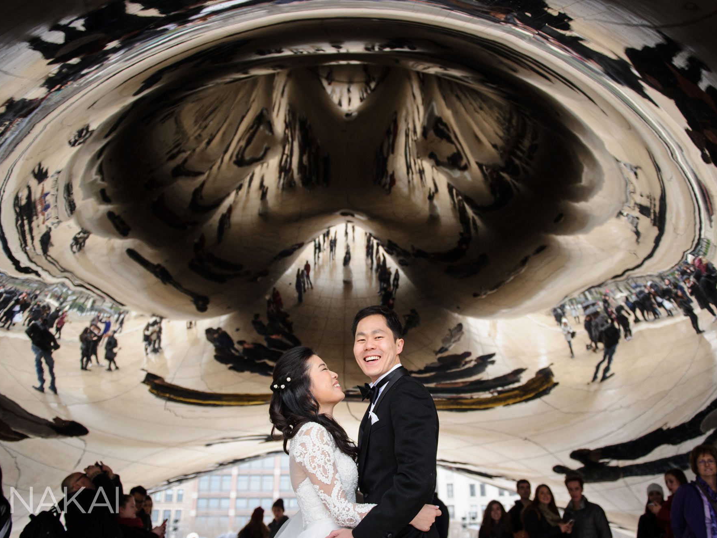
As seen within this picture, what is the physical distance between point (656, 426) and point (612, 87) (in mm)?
2549

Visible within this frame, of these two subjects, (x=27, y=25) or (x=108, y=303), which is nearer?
(x=27, y=25)

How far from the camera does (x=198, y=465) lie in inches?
226

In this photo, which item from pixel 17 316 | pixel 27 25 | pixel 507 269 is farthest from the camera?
pixel 507 269

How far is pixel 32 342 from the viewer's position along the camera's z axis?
4.32 metres

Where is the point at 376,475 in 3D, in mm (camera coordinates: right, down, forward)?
(51, 599, 2062)

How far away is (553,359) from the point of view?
16.6 ft

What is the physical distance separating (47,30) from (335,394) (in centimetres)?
159

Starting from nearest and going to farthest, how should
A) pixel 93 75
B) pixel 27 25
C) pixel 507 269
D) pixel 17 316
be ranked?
pixel 27 25 < pixel 93 75 < pixel 17 316 < pixel 507 269

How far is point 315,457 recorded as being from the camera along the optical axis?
2065mm

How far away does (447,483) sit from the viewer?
104ft

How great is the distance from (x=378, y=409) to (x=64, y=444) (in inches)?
129

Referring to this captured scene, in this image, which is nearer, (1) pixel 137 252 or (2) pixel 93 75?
(2) pixel 93 75

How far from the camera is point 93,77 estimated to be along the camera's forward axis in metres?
3.09

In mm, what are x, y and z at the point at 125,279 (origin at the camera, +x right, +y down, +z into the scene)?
(-1562, 71, 4741)

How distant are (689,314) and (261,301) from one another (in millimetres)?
2916

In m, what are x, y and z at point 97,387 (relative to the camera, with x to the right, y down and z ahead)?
(-1.74, 0.79, 4.69)

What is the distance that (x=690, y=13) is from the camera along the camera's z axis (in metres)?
2.23

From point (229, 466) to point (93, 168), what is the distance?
9.84 ft

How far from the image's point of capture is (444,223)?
5.13 meters

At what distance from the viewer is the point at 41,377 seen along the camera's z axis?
173 inches

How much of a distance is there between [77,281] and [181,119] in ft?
4.01

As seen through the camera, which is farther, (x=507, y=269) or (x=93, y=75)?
(x=507, y=269)
